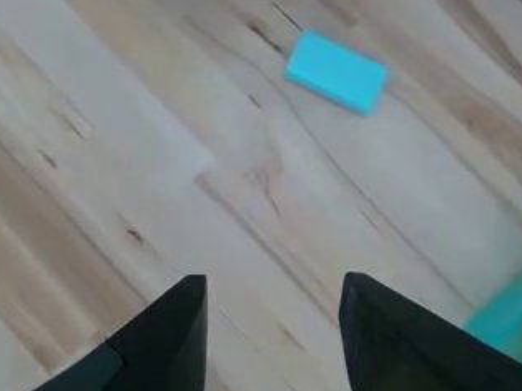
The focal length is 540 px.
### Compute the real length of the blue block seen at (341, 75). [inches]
I'd guess 2.4 inches.

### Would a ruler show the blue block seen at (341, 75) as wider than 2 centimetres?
yes

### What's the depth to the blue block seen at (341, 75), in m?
Approximately 0.345 metres.

